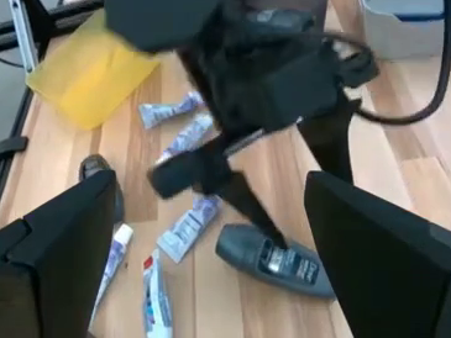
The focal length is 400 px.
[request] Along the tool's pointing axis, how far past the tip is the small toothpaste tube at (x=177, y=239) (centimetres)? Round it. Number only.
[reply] 26
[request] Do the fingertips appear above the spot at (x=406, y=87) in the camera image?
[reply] no
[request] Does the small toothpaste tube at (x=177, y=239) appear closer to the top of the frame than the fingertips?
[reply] no
